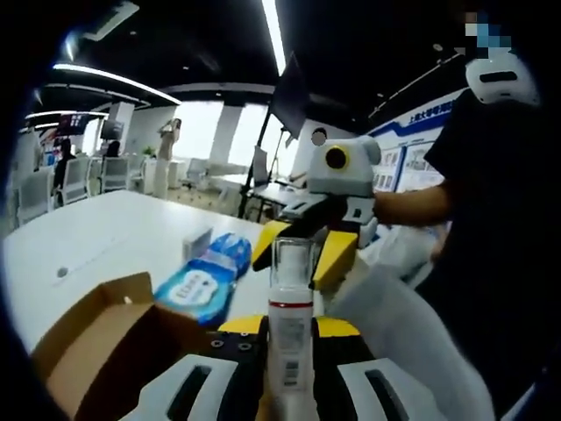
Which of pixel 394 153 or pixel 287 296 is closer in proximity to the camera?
pixel 287 296

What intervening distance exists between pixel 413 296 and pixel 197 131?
5174 mm

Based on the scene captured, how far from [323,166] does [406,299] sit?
0.797 ft

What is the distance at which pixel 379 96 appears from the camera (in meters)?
2.319

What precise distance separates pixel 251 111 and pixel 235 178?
2629 mm

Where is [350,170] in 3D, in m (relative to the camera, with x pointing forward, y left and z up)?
(0.180, -0.063, 0.062)

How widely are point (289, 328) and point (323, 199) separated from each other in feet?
0.446

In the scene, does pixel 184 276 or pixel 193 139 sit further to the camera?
pixel 193 139

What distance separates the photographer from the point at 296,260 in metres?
0.116

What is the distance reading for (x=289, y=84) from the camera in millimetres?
737

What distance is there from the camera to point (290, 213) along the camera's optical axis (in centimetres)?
17.4

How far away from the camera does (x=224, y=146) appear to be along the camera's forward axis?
13.313 ft

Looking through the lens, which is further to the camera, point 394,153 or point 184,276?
point 394,153

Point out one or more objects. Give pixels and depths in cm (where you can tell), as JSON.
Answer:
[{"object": "open shoe box", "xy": [105, 338]}, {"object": "bottle", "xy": [291, 333], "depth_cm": 10.0}]

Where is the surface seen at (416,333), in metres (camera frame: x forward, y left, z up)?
(0.191, -0.183, -0.149)

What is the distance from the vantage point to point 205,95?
339.9cm

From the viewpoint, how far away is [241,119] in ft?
12.709

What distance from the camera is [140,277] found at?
0.575ft
